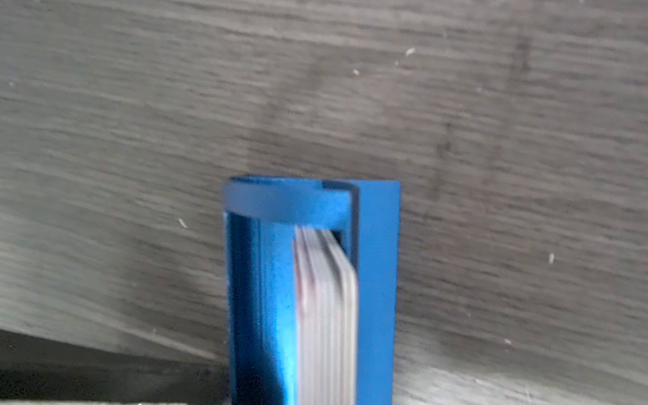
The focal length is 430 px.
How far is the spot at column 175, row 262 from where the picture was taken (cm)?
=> approx. 13.7 centimeters
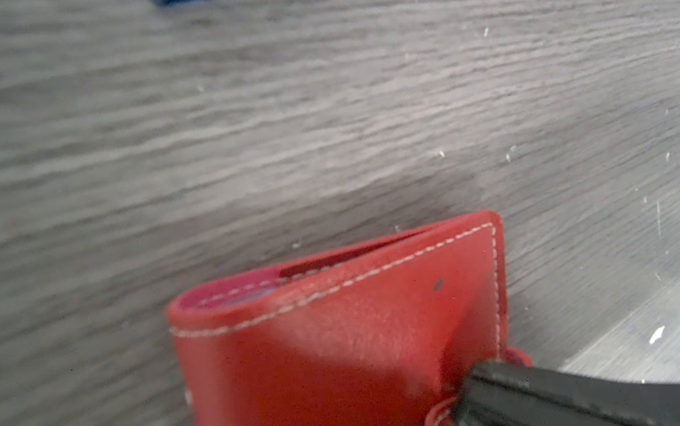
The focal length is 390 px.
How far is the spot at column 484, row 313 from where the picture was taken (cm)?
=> approx. 9.0 centimeters
